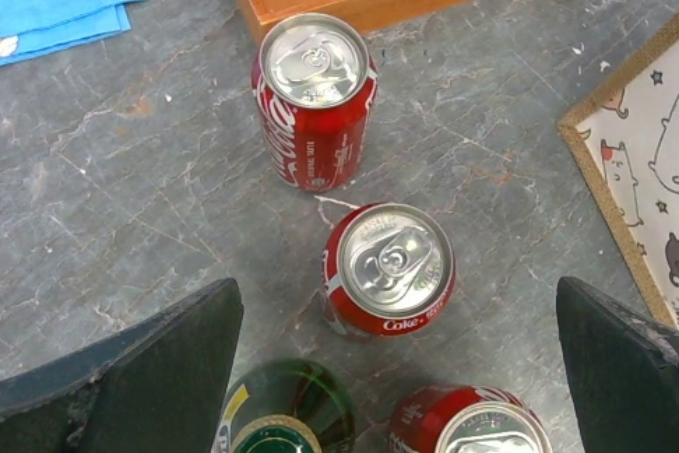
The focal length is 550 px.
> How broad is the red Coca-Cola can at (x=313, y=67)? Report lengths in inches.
Approx. 2.3 inches.
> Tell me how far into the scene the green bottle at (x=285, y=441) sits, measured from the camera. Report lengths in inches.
Approx. 6.1 inches.
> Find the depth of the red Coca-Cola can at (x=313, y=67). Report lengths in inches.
Approx. 10.6 inches.
